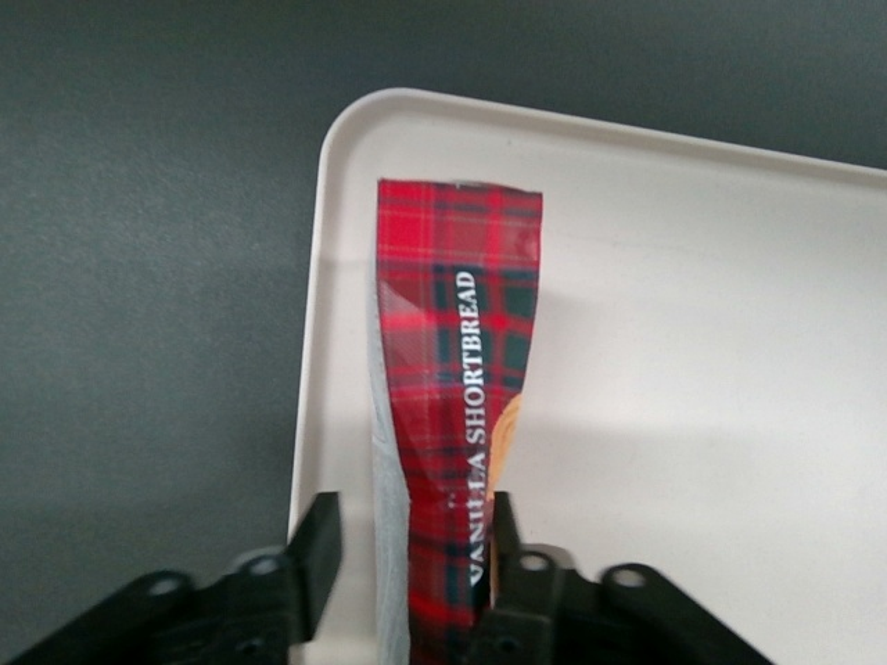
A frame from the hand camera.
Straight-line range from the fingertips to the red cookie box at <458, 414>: 5.7 cm.
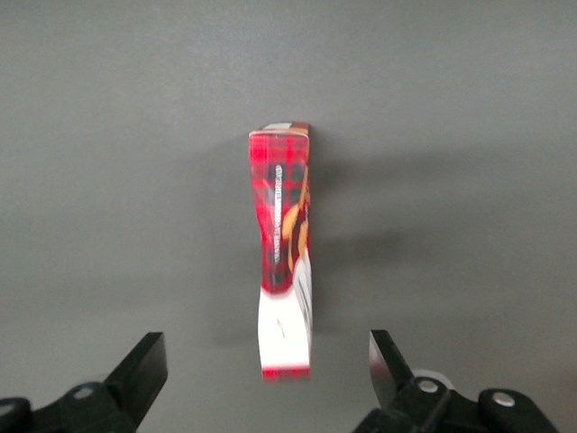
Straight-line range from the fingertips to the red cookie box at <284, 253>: 9.7 cm.
